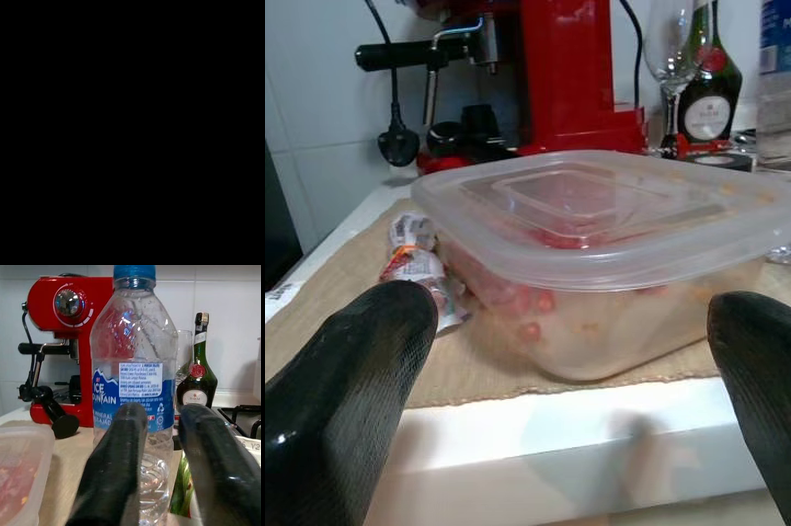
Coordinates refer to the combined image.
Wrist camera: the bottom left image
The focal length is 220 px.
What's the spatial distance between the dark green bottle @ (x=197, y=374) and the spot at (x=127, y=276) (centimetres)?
about 38 cm

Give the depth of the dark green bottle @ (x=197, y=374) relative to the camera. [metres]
about 0.49 m

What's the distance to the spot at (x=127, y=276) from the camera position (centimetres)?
about 14 cm

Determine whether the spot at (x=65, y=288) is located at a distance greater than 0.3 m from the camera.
yes

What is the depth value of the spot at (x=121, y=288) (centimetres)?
about 14 cm

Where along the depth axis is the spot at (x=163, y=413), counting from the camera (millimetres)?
about 141 mm

